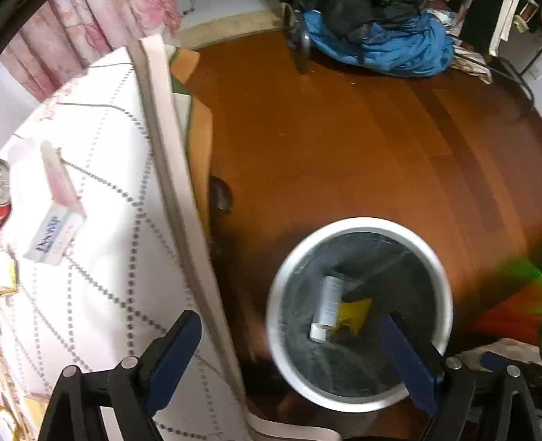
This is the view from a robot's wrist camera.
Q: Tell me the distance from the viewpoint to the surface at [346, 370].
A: 30.6 centimeters.
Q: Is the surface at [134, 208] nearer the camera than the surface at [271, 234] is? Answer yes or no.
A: Yes.
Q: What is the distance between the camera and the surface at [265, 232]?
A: 57.0 centimeters.
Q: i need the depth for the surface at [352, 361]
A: 34.0 centimeters.
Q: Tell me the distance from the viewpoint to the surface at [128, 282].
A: 11.7 centimeters.
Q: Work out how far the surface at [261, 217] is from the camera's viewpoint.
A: 58.2 centimeters.
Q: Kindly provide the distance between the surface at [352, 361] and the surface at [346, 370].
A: 4.2 centimeters.
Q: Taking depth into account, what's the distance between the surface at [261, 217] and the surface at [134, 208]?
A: 45.0 centimeters.
